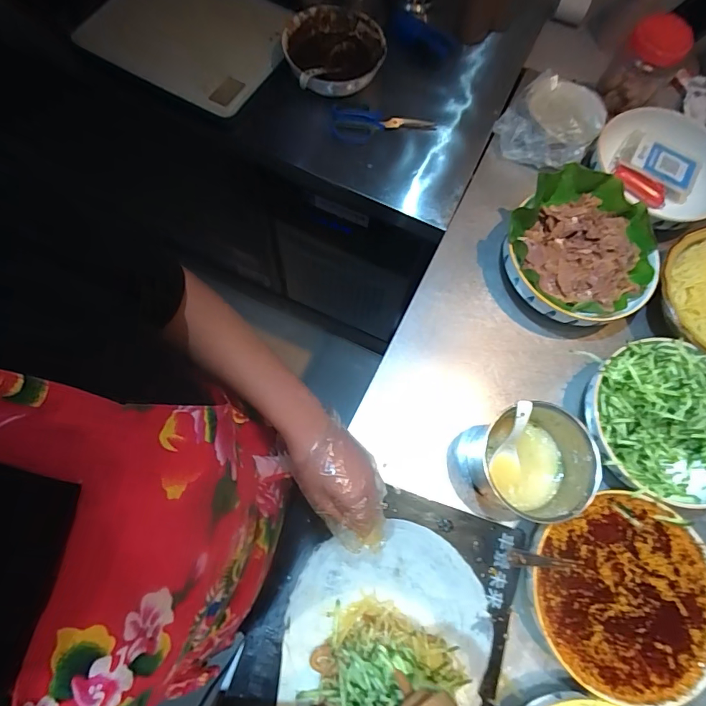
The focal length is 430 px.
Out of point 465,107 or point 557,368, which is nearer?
point 557,368

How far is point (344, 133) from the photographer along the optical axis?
739mm

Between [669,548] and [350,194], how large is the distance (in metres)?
0.68

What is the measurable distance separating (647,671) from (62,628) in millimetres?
603

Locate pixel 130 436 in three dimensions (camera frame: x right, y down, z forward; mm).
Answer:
(-118, 44, 229)

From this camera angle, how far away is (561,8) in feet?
2.90

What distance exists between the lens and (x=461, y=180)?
2.430 ft

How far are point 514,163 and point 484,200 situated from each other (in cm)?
9.0

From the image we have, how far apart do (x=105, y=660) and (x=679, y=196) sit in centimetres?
97.2

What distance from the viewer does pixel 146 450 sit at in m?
0.24

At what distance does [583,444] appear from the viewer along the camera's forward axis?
1.797 ft

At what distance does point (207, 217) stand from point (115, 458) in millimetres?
947

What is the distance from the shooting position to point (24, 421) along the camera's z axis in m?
0.19

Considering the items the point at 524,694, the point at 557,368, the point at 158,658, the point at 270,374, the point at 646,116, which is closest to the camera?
the point at 158,658

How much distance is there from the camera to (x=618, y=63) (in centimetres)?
74.0

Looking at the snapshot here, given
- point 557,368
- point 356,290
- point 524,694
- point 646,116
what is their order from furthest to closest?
point 356,290, point 646,116, point 557,368, point 524,694

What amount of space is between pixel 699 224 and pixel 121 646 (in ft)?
2.90

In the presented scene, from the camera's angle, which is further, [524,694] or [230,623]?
[524,694]

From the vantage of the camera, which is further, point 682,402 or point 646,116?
point 646,116

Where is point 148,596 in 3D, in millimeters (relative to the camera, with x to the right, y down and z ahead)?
(-114, 136, 242)

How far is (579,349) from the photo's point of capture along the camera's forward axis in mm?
674

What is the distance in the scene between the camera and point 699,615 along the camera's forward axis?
20.30 inches

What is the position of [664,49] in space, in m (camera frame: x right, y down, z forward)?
(0.502, -0.491, 0.700)
